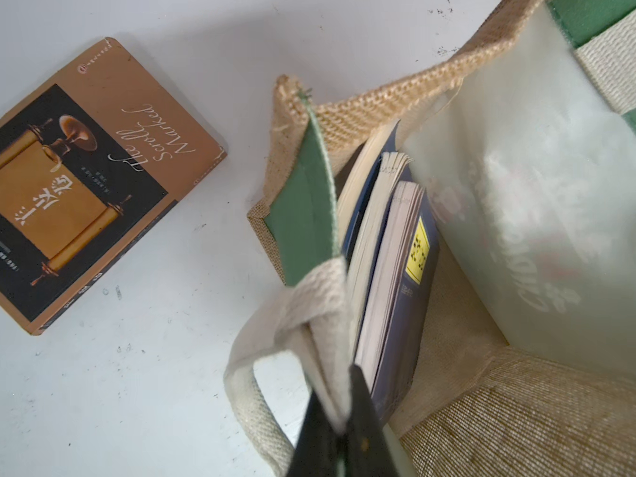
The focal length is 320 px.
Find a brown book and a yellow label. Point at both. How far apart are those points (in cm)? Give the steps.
Brown book: pixel (53, 191), depth: about 27.8 cm
Yellow label: pixel (419, 249), depth: about 21.1 cm
Difference in the image plane: about 30.5 cm
Depth difference = 27.8 - 21.1 = 6.7 cm
Straight-line distance = sqrt(difference in the image plane^2 + depth difference^2) = sqrt(30.5^2 + 6.7^2) = 31.2 cm
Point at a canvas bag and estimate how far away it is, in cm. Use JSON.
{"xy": [498, 416], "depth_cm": 21.4}
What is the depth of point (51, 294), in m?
0.265
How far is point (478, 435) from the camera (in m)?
0.210
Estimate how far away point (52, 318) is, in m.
0.264
